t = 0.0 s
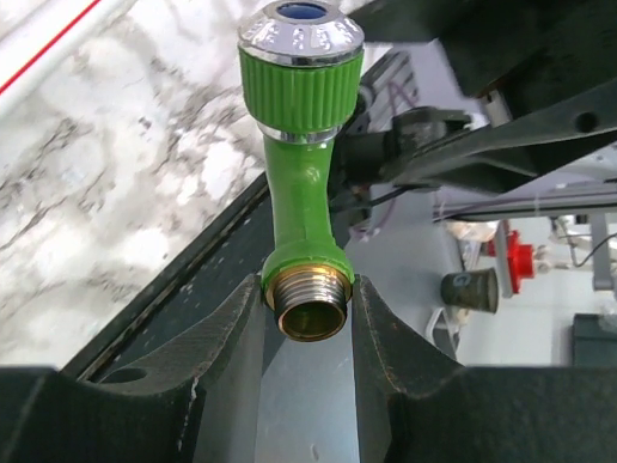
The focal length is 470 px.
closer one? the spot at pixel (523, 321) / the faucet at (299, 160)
faucet at (299, 160)
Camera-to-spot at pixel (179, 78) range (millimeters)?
360
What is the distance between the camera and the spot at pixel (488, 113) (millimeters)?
243
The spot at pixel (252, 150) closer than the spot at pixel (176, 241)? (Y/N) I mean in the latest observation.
N
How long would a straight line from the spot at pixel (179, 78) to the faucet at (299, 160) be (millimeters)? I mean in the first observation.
245
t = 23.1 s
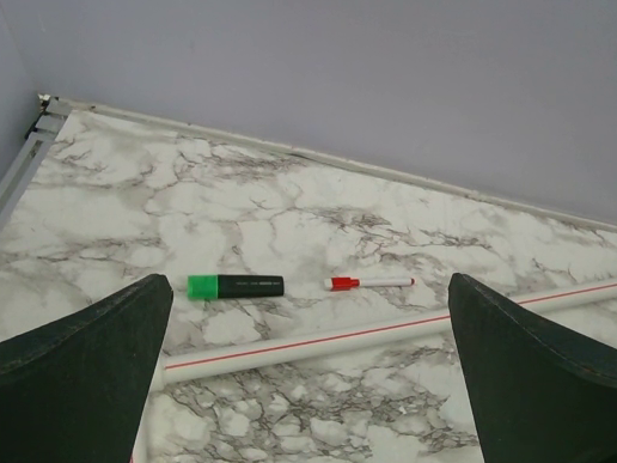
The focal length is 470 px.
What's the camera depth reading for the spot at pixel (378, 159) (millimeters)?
649
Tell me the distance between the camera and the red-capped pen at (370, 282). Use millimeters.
556
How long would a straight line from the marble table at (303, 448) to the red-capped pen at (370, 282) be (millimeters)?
196
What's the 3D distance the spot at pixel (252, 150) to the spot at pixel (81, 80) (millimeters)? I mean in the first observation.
166
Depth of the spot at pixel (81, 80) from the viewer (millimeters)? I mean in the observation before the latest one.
293
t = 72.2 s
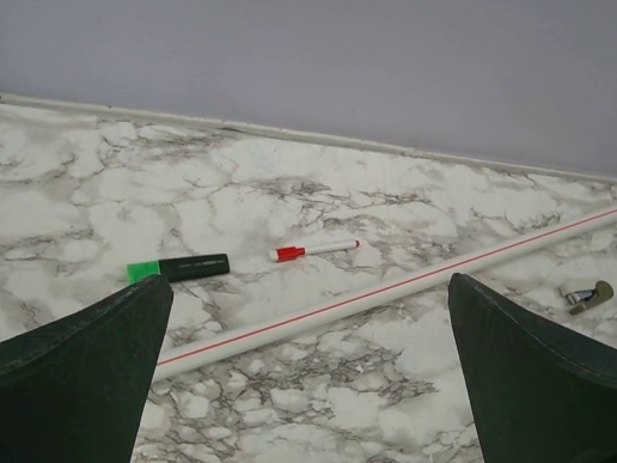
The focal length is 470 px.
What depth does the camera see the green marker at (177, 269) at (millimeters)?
505
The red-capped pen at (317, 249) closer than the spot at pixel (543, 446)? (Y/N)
N
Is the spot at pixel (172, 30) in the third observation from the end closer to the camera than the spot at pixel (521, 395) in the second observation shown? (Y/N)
N
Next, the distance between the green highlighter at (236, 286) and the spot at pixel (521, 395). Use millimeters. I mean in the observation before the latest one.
442
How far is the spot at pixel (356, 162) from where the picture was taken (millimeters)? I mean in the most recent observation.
645
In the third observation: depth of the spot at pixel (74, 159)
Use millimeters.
558
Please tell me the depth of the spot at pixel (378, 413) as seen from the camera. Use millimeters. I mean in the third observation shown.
487
